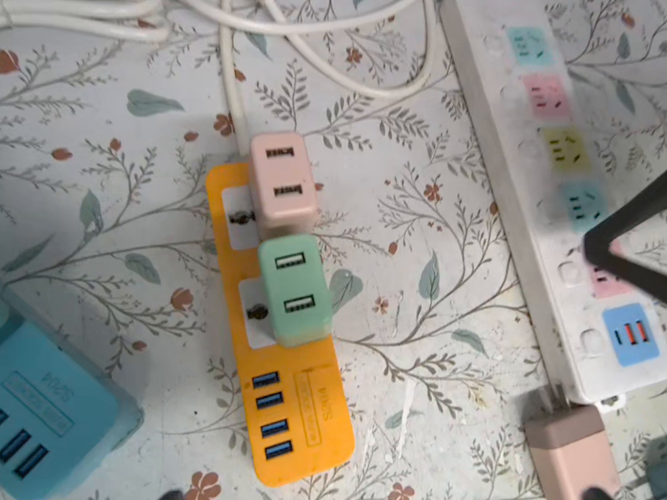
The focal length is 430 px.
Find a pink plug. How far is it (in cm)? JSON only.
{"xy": [281, 172], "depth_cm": 19.7}
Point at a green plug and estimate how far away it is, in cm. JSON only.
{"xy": [294, 279], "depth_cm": 18.4}
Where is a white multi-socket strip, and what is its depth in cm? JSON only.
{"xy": [606, 354], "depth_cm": 26.9}
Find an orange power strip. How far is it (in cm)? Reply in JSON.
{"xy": [298, 418], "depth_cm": 21.2}
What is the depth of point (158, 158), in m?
0.261
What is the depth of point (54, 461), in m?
0.182
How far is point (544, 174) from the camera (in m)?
0.298
